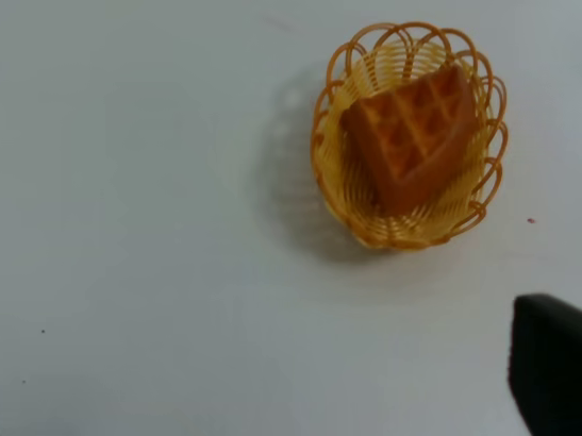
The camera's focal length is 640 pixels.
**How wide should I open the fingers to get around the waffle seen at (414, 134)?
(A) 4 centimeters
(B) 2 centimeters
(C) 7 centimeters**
(C)

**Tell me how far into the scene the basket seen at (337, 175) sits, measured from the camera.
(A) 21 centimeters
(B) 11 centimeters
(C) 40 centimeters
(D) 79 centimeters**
(C)

